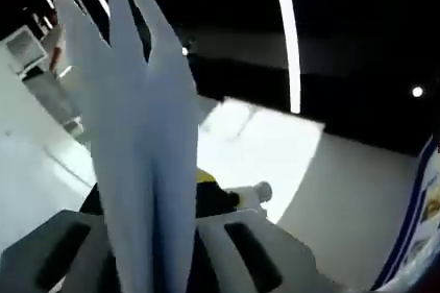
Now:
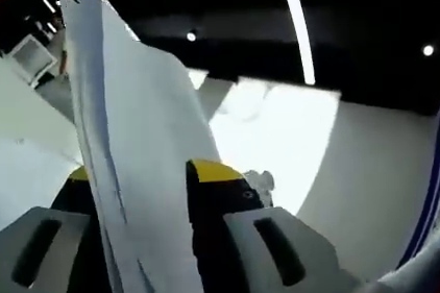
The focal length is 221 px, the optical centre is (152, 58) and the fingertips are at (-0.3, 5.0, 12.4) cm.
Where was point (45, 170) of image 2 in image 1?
[29, 167]
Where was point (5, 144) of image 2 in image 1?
out of view
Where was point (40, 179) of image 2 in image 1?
[24, 175]
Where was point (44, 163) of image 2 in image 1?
[28, 159]
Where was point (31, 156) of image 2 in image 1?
[17, 151]
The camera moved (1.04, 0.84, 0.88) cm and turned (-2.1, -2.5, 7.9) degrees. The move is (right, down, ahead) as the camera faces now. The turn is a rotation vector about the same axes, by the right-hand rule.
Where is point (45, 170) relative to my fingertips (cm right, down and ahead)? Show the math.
Match in image 1: (29, 167)
Lens distortion: too large to triangulate
Estimated depth ~ 26.4 cm
Right of the camera ~ -15.7 cm
Down from the camera ~ 16.4 cm
From the fingertips = (right, down, depth) - fingertips = (-15.7, 16.4, 26.4) - (-0.3, 5.0, 12.4) = (-15.4, 11.4, 14.0) cm
If I closed now, would that point be between the fingertips? no
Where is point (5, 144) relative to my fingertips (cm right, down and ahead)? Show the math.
Match in image 1: out of view, so can't triangulate
Estimated depth ~ 22.8 cm
Right of the camera ~ -19.5 cm
Down from the camera ~ 11.5 cm
From the fingertips = (right, down, depth) - fingertips = (-19.5, 11.5, 22.8) - (-0.3, 5.0, 12.4) = (-19.2, 6.5, 10.4) cm
If I closed now, would that point be between the fingertips? no
